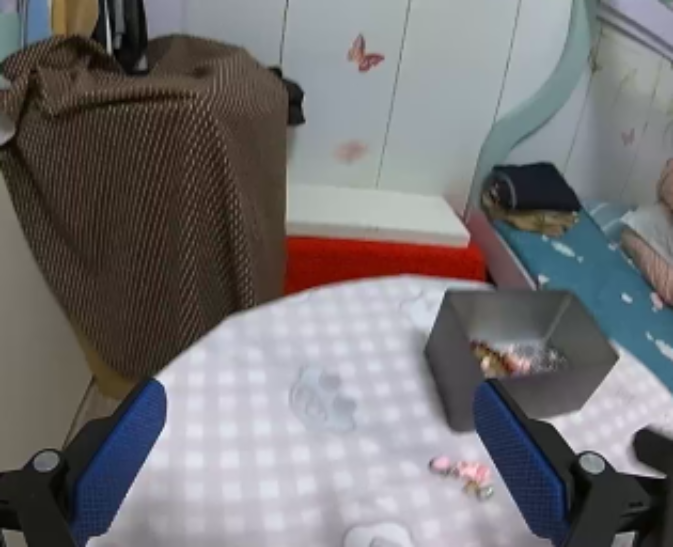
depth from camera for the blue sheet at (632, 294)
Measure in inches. 38.8 inches
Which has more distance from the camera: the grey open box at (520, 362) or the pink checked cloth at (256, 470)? The grey open box
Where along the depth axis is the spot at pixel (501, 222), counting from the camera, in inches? 48.9 inches
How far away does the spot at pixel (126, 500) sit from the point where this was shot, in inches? 7.4 inches
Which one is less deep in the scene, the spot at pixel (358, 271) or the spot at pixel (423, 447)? The spot at pixel (423, 447)
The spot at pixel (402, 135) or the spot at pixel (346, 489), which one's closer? The spot at pixel (346, 489)
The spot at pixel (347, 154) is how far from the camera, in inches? 53.2 inches
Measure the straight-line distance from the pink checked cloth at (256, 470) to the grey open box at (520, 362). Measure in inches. 9.9 inches
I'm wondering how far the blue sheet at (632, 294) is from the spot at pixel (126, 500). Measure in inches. 53.6 inches
